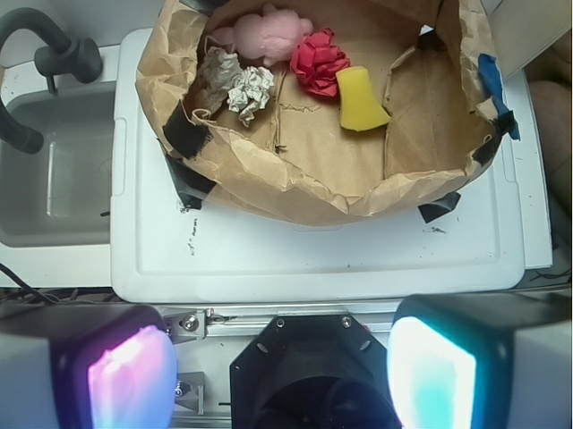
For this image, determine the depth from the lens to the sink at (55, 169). 39.5 centimeters
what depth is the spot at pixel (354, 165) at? 28.7 centimeters
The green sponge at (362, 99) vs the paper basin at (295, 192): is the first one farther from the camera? yes
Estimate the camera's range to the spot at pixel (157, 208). 29.7 centimeters
